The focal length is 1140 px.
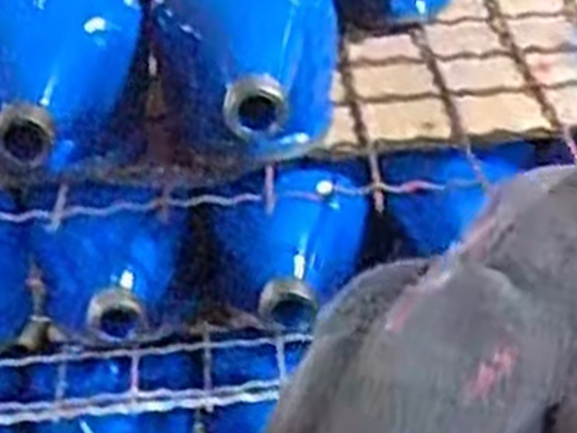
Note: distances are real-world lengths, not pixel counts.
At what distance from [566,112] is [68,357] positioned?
0.895 ft

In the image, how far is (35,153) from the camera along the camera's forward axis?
45.7cm

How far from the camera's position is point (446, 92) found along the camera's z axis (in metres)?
0.576

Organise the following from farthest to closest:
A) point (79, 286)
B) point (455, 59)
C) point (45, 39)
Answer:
point (455, 59) > point (79, 286) > point (45, 39)

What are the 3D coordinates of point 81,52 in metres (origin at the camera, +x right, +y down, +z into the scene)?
(-0.092, -0.073, 0.505)

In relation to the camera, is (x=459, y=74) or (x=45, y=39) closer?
(x=45, y=39)

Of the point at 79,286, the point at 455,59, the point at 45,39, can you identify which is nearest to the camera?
the point at 45,39

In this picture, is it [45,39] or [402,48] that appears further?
[402,48]

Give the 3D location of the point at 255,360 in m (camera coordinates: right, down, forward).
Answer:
(-0.017, 0.074, 0.583)

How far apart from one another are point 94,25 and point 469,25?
240 mm

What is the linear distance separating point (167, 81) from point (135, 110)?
20mm

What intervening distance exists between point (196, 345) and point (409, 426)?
452 mm

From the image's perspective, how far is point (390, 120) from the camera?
0.556m

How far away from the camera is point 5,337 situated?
58.1 cm

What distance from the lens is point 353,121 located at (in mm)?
558

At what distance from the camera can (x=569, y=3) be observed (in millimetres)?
657

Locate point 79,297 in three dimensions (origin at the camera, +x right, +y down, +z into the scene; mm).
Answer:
(-102, 39, 555)

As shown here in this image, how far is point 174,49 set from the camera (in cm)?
51.2

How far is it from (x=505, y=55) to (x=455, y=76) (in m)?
0.036

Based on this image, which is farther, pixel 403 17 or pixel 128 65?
pixel 403 17

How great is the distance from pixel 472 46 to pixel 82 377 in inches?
10.78

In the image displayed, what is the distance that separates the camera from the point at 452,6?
2.190 ft

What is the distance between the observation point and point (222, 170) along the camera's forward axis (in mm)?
523
